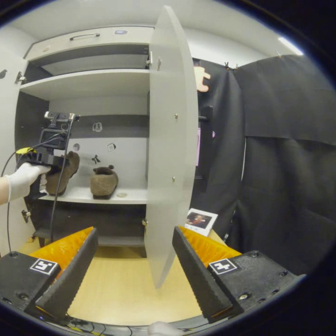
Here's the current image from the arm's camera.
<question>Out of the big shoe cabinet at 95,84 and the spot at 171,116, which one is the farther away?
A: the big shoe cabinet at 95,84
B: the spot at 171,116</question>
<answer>A</answer>
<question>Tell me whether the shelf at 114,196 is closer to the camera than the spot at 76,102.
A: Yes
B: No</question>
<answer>A</answer>
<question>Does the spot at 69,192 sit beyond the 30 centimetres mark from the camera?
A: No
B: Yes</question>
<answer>B</answer>
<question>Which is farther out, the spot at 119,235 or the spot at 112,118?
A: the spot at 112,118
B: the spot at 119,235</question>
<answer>A</answer>
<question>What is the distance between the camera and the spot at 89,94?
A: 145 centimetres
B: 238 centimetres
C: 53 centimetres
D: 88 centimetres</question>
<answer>C</answer>
